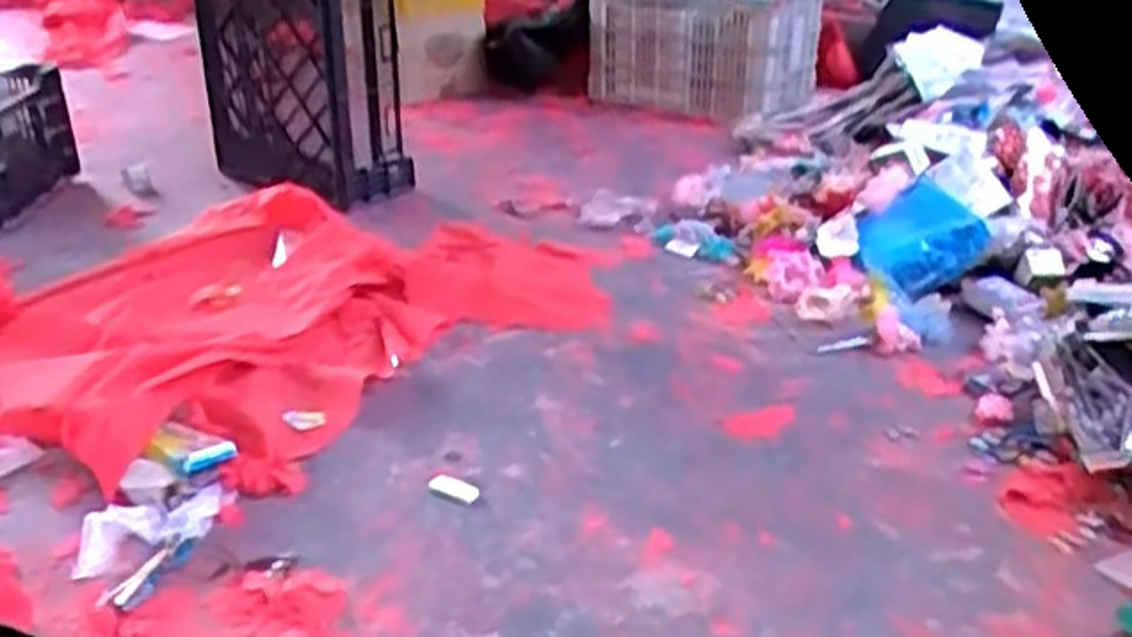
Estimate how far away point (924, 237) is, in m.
1.766
